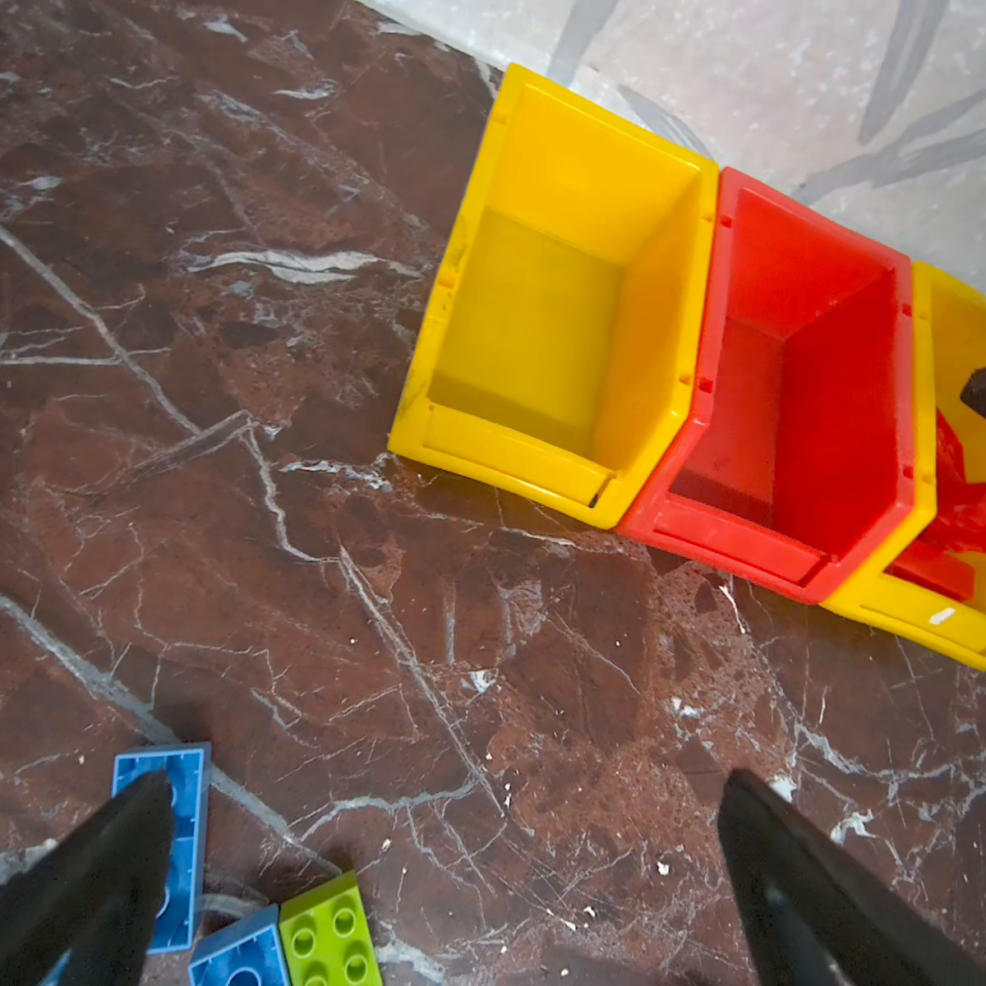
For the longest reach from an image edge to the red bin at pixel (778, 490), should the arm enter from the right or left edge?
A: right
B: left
B: left
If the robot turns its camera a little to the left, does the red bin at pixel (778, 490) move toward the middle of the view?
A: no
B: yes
A: no
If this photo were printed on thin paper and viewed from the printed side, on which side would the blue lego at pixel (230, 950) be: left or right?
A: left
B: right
A: left
